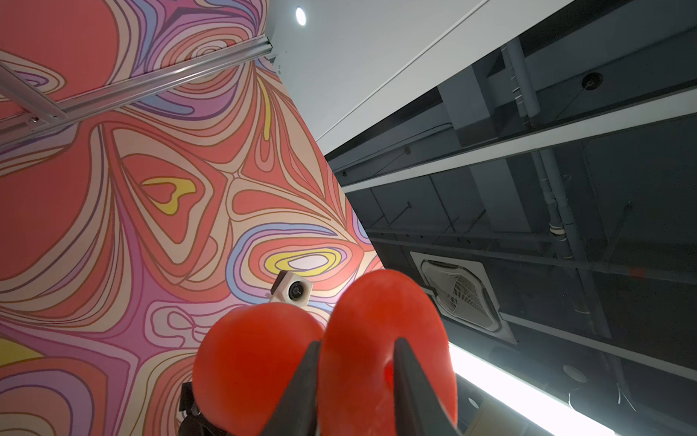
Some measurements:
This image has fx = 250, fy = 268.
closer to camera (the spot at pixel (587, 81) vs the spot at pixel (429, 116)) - The spot at pixel (587, 81)
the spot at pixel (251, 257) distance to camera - 70.5 centimeters
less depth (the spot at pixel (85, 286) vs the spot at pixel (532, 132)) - The spot at pixel (85, 286)
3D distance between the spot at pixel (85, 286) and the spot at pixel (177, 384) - 29.2 centimeters
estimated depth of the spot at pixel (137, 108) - 60.1 centimeters
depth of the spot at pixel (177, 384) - 62.8 centimeters
